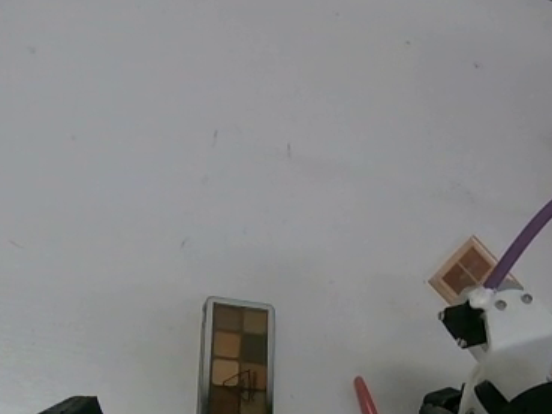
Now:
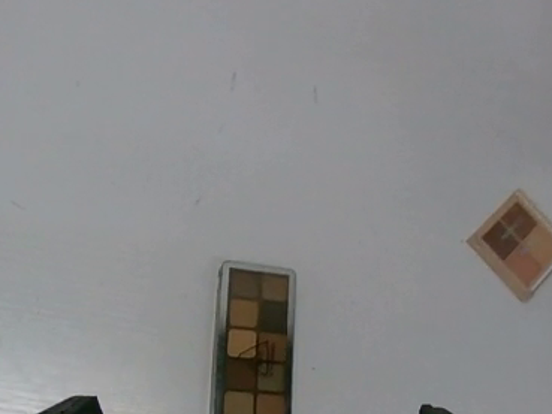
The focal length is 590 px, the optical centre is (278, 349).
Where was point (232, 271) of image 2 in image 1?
[216, 306]
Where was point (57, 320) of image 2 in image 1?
[51, 350]
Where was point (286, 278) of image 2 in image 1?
[265, 313]
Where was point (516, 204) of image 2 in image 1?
[472, 248]
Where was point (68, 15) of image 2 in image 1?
[64, 78]
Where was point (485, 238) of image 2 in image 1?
[445, 279]
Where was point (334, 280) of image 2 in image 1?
[309, 315]
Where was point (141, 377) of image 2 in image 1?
[130, 404]
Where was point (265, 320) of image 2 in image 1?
[246, 351]
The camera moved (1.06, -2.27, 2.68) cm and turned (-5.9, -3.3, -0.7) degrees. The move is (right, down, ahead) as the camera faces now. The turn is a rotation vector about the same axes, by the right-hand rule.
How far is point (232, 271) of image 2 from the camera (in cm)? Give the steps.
In image 1: (216, 306)
Lens distortion: small
Corrected for the turn = (216, 306) rotated by (5.9, 3.3, 0.7) degrees = (251, 244)
Disparity in y = 244 - 271 = -27 px
Pixels from centre = 244 - 349 = -105 px
Depth = (focal length * move down - pixels from centre * move ahead) / disparity = (590 * (-2.27) - (-105) * 2.68) / (-27) = (-1339.3 - (-281.4)) / (-27) = -1057.9 / (-27) = 39.2 cm
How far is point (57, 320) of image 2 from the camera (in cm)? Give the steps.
In image 1: (51, 350)
Lens distortion: small
Corrected for the turn = (51, 350) rotated by (5.9, 3.3, 0.7) degrees = (89, 287)
Disparity in y = 287 - 320 = -33 px
Pixels from centre = 287 - 349 = -62 px
Depth = (focal length * move down - pixels from centre * move ahead) / disparity = (590 * (-2.27) - (-62) * 2.68) / (-33) = (-1339.3 - (-166.16)) / (-33) = -1173.14 / (-33) = 35.5 cm
